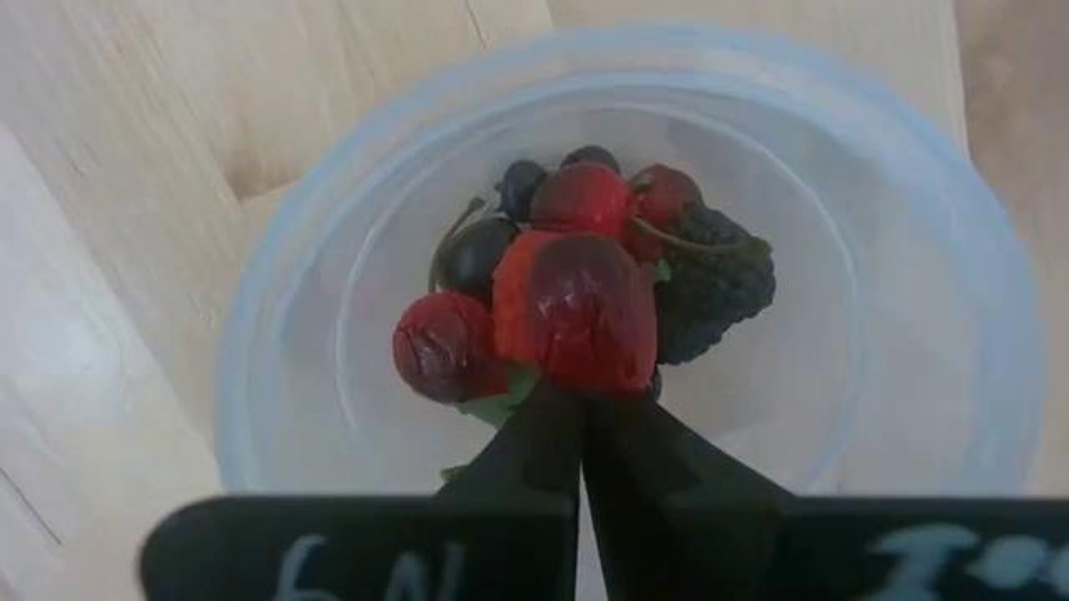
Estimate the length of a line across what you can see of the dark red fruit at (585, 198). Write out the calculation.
Real size ≈ 2.0 cm
Endpoints: (538, 192), (629, 204)
Size in the image = sqrt((629 - 538)^2 + (204 - 192)^2) = 92 px
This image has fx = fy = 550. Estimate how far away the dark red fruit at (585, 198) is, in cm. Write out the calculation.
Distance from the camera = focal length * real size / size in the image = 550 * 2.0 / 92 = 12.0 cm
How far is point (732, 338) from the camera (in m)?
0.156
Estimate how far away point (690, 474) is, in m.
0.061
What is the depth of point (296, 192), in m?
0.142
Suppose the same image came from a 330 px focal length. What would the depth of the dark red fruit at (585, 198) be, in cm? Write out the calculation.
Distance from the camera = focal length * real size / size in the image = 330 * 2.0 / 92 = 7.2 cm
